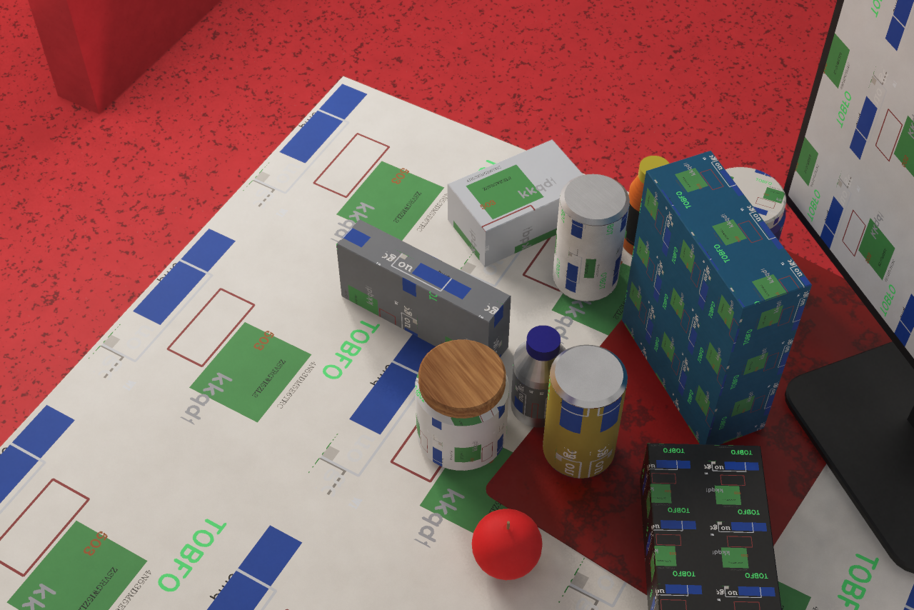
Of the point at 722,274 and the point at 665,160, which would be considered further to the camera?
the point at 665,160

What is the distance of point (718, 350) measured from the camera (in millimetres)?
1129

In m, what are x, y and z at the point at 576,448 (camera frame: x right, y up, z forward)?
(0.104, -0.125, 1.167)

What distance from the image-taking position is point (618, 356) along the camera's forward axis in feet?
4.250

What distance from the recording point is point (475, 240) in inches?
53.39

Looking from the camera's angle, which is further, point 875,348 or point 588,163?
point 588,163

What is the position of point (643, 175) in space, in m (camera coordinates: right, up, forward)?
(0.181, 0.126, 1.295)

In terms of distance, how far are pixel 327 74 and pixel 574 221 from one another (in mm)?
1504

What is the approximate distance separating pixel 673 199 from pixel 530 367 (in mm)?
194

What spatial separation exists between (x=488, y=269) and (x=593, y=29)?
4.917 ft

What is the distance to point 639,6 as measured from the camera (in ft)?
9.153

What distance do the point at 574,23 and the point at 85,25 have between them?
0.976 metres

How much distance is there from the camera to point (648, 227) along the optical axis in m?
1.189

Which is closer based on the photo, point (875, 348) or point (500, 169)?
point (875, 348)

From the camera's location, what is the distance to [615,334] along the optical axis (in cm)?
131.1

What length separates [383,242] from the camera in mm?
1279

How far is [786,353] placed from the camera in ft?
3.772

